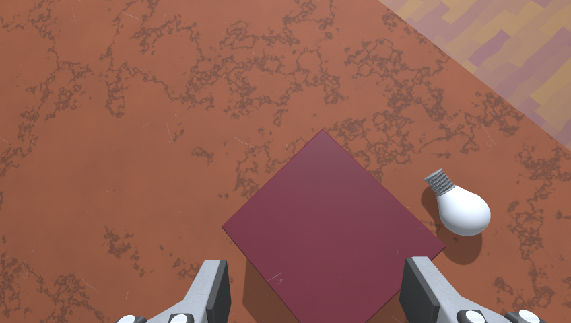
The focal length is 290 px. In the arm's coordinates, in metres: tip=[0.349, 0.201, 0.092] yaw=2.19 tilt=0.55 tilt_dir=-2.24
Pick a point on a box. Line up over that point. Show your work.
Box: pixel (329, 236)
Spot straight below the gripper: (322, 261)
Gap right in the image: about 0.005 m
Gap up in the image: about 0.014 m
Image right, in the arm's axes = (cos(yaw), sin(yaw)) = (cos(2.19), sin(2.19)) = (-0.580, 0.814)
Image up, in the arm's axes = (-sin(yaw), cos(yaw)) = (-0.814, -0.580)
Move = gap right * image right + gap up * image up = 0.005 * (-0.580, 0.814) + 0.014 * (-0.814, -0.580) = (-0.014, -0.004) m
Target = tip + move = (0.349, 0.201) + (-0.014, -0.004) = (0.335, 0.197) m
Distance to move = sqrt((-0.014)^2 + (-0.004)^2) = 0.015 m
Lined up already (within 0.02 m)? 0.015 < 0.02, so yes
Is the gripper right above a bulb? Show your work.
Bulb: pixel (458, 206)
Spot straight below the gripper: (322, 261)
Gap right in the image: about 0.083 m
Gap up in the image: about 0.028 m
Image right, in the arm's axes = (cos(yaw), sin(yaw)) = (cos(2.19), sin(2.19)) = (-0.580, 0.814)
Image up, in the arm's axes = (-sin(yaw), cos(yaw)) = (-0.814, -0.580)
Move = gap right * image right + gap up * image up = 0.083 * (-0.580, 0.814) + 0.028 * (-0.814, -0.580) = (-0.071, 0.051) m
Target = tip + move = (0.349, 0.201) + (-0.071, 0.051) = (0.278, 0.252) m
Distance to move = sqrt((-0.071)^2 + 0.051^2) = 0.087 m
Lined up (within 0.02 m)? 0.087 >= 0.02, so no
